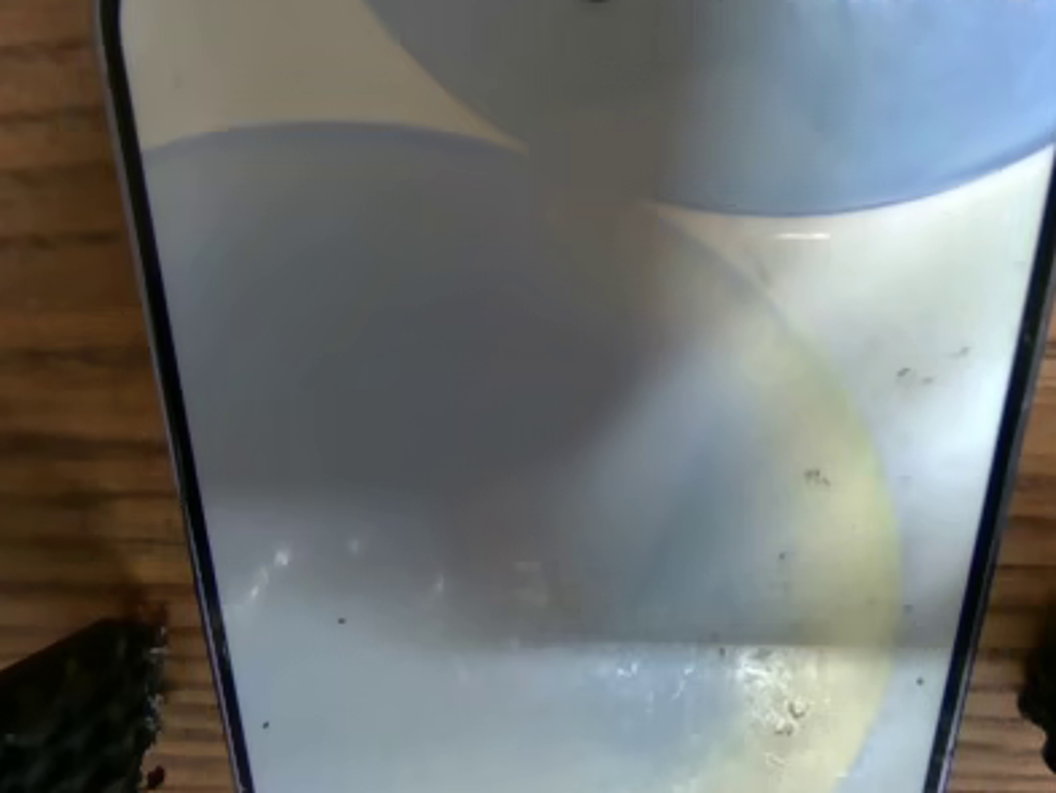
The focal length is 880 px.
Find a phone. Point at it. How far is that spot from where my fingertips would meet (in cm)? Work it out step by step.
Where the fingertips would meet: pixel (566, 668), depth ~ 9.5 cm
Phone: pixel (605, 165), depth ~ 7.2 cm
Forward = object depth - fingertip depth = 7.2 - 9.5 = -2.3 cm
Right of the fingertips ~ 0.4 cm
Down from the fingertips ~ -5.0 cm
Total distance = sqrt(forward**2 + right**2 + down**2) = sqrt((-2.3)**2 + 0.4**2 + (-5.0)**2) = 5.5 cm
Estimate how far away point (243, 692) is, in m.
0.092
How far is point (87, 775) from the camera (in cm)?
6.3
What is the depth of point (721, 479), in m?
0.083
